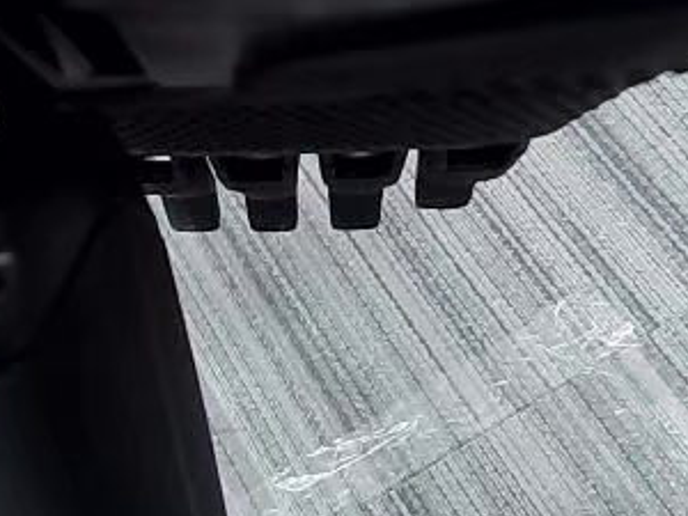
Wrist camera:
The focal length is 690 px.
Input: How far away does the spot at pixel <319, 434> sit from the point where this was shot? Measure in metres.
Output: 0.601
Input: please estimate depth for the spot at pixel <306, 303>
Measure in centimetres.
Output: 63.9
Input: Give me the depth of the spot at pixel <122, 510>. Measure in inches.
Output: 2.2
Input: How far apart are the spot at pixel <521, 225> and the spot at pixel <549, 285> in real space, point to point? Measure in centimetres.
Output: 5.8
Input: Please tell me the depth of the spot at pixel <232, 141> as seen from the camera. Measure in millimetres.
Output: 70
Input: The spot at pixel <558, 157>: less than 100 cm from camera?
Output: Yes.
